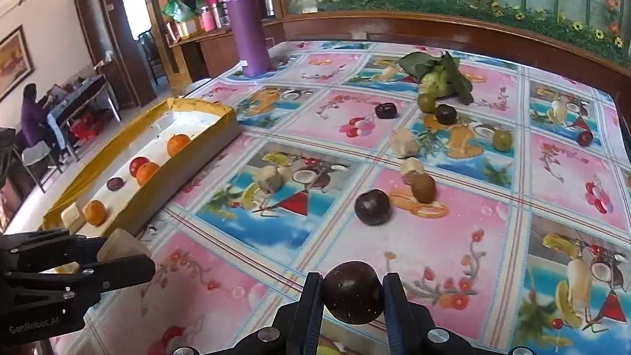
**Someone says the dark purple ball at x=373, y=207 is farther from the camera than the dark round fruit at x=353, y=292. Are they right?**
yes

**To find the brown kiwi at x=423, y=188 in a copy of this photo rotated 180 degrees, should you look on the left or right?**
left

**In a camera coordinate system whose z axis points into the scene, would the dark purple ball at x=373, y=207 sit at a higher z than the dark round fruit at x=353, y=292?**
yes

